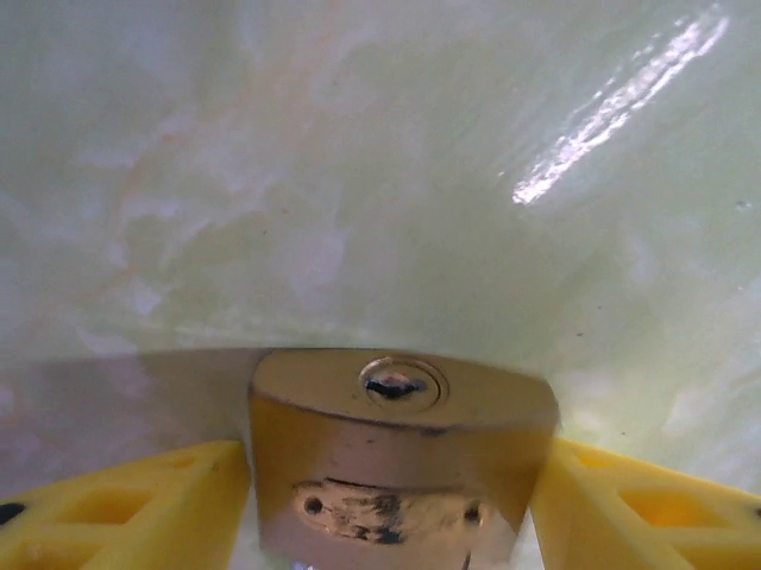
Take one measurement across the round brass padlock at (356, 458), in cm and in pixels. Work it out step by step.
Physical size ≈ 5.2 cm
Edge pixels: (253, 458), (546, 458)
Size in the image = 546 − 253 = 293 px
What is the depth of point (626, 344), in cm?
8.4
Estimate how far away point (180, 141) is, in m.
0.063
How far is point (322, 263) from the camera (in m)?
0.073
